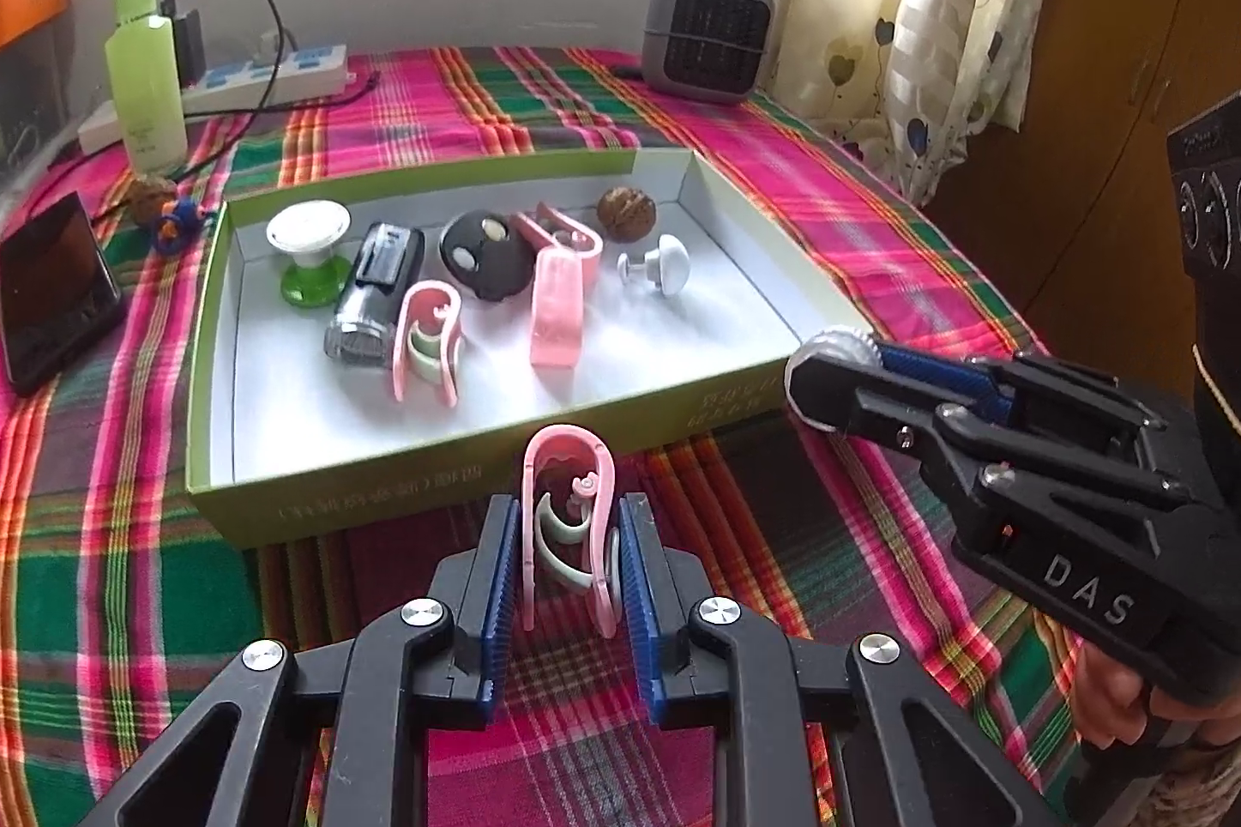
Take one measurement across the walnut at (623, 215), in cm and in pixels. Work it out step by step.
True size ≈ 2.9 cm
Edges: (596, 215), (656, 215)
Apparent size = 656 - 596 = 60 px
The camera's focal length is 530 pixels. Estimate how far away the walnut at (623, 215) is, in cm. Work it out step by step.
Distance = focal length × true size / apparent size = 530 × 2.9 / 60 = 25.6 cm
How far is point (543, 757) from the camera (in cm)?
11.2
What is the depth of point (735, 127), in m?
0.407
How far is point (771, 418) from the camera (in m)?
0.197
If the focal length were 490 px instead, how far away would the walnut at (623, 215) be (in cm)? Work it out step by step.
Distance = focal length × true size / apparent size = 490 × 2.9 / 60 = 23.7 cm
